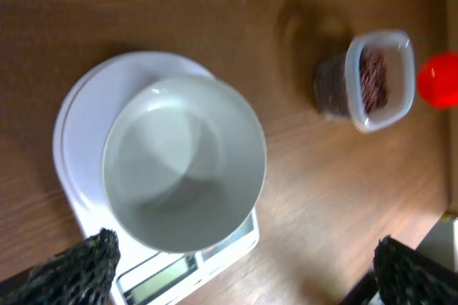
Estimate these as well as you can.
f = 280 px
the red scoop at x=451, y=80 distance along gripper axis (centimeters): 24.9
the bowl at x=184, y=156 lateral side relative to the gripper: left
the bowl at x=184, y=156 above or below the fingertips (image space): above
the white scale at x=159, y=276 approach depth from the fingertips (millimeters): 98
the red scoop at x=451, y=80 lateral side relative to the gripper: right
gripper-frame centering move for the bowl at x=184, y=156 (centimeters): left by 5.4 / down by 2.9
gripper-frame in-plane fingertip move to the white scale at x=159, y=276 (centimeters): left by 8.1 / down by 13.2
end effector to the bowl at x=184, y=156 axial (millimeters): 129
